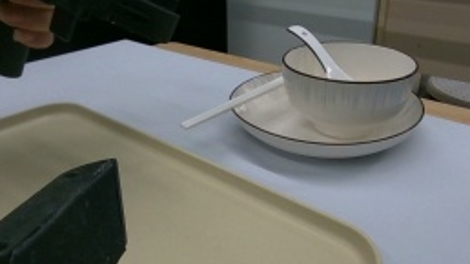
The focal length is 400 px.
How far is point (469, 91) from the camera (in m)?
1.748
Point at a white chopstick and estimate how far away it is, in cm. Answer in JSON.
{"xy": [245, 97], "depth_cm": 36.9}
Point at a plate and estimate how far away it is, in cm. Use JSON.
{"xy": [263, 111], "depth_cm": 39.6}
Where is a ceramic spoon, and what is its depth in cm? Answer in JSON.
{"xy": [314, 42], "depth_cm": 37.8}
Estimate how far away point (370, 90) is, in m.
0.298
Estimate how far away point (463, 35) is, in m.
1.254
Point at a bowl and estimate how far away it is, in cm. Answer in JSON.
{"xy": [348, 108], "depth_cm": 30.9}
